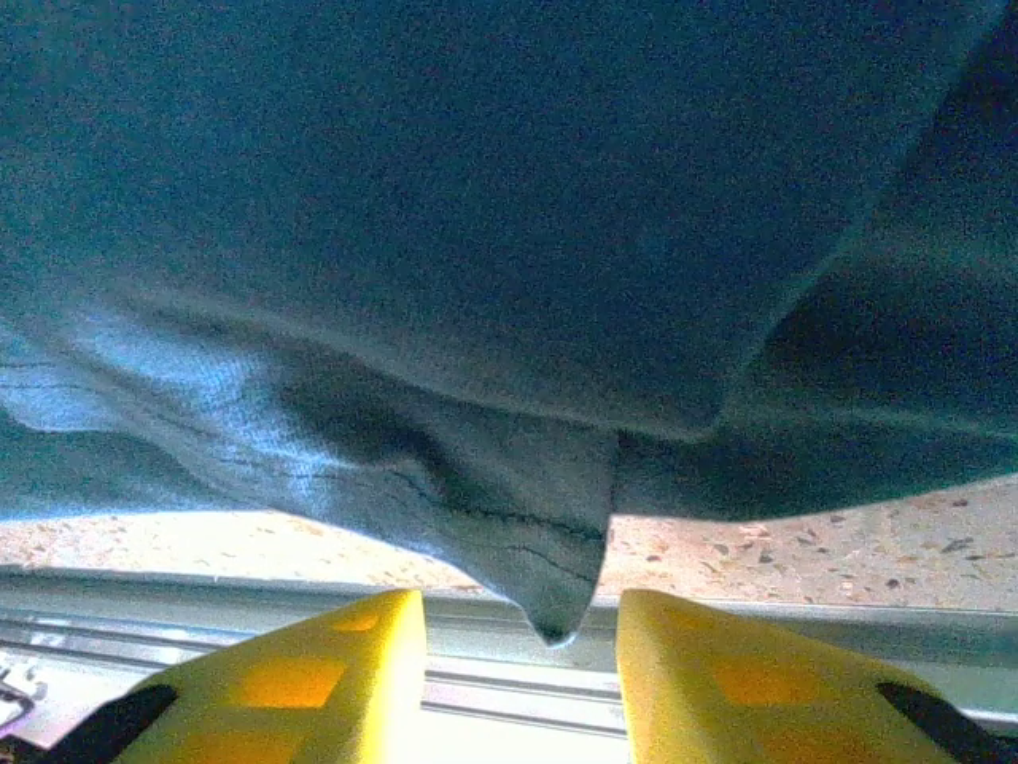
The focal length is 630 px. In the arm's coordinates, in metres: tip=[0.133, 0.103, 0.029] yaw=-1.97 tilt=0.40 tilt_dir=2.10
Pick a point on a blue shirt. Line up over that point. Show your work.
Blue shirt: at (477, 319)
Where the gripper would land: (525, 600)
Error right in the image ≈ -0.007 m
Error up in the image ≈ 0.049 m
Image right, in the arm's axes = (cos(yaw), sin(yaw)) = (cos(-1.97), sin(-1.97)) = (-0.389, -0.921)
Image up, in the arm's axes = (-sin(yaw), cos(yaw)) = (0.921, -0.389)
Move = error right × image right + error up × image up = -0.007 × (-0.389, -0.921) + 0.049 × (0.921, -0.389) = (0.048, -0.013) m
Goal = tip + move = (0.133, 0.103) + (0.048, -0.013) = (0.181, 0.090) m
Length of the move = √(0.048² + (-0.013)²) = 0.050 m
Already lined up (within 0.02 m)? 0.050 ≥ 0.02, so no
